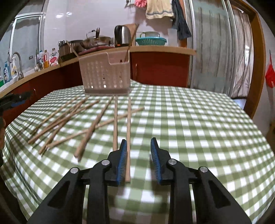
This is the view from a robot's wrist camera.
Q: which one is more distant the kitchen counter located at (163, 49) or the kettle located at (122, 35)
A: kettle
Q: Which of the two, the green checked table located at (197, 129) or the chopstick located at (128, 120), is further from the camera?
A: chopstick
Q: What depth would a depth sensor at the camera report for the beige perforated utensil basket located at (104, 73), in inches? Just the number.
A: 11.8
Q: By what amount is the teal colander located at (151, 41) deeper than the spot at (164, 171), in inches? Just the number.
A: 25.7
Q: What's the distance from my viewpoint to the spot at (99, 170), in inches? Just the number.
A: 2.6
